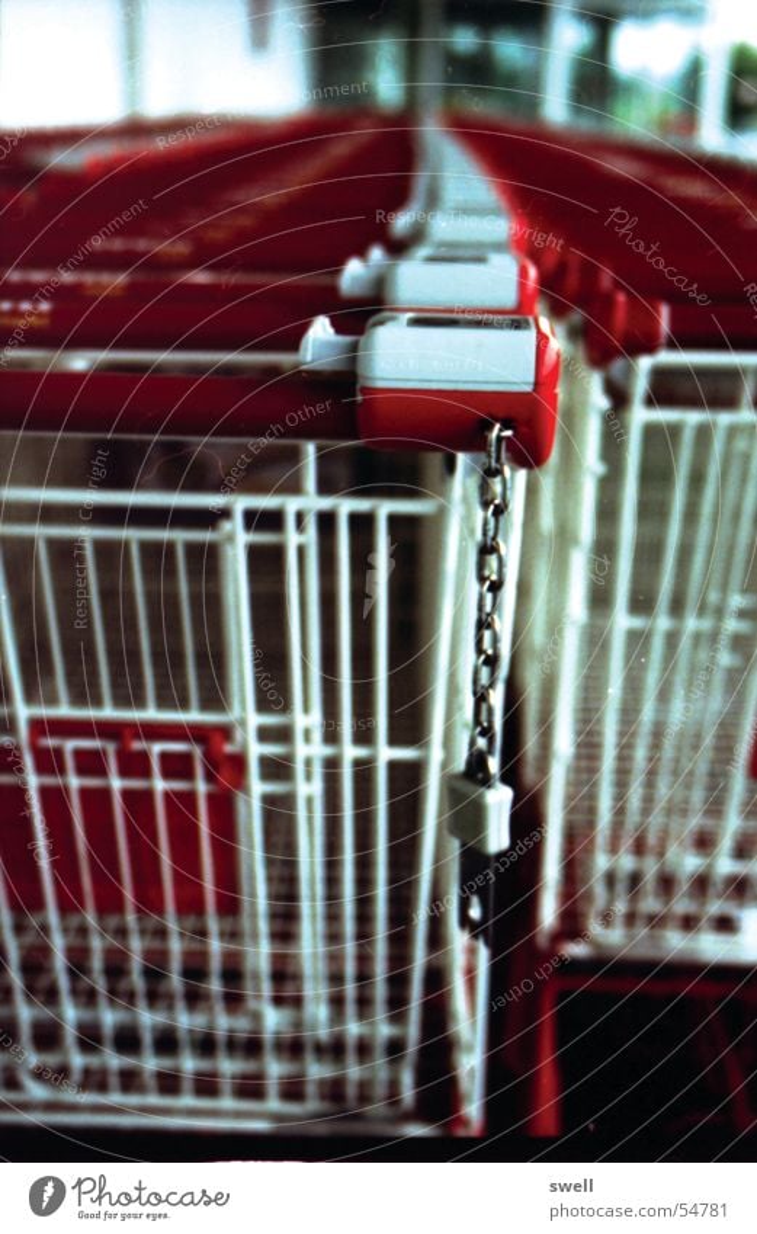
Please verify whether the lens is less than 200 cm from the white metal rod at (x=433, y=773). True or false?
True.
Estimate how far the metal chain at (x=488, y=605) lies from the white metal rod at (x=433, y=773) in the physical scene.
23 cm.
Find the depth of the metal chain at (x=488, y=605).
98 cm.
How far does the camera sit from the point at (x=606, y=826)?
140 cm.
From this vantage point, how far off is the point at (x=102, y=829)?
127 cm.
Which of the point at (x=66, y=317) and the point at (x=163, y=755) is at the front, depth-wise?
The point at (x=66, y=317).
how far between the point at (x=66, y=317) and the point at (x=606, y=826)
63 cm.
